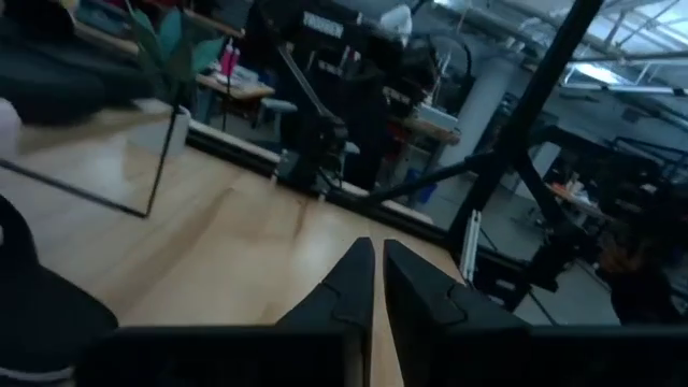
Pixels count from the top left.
**Question:** Tell me by how much pixel (288, 198) is farther from the camera than pixel (89, 182). Roughly is fine.
**Answer:** About 228 mm.

**Question:** What's the camera's distance to pixel (325, 225)? Roughly is fine.
**Answer:** About 654 mm.

**Question:** Which is at a greater distance from the camera, pixel (306, 129) or pixel (284, 304)?
**Answer:** Pixel (306, 129).

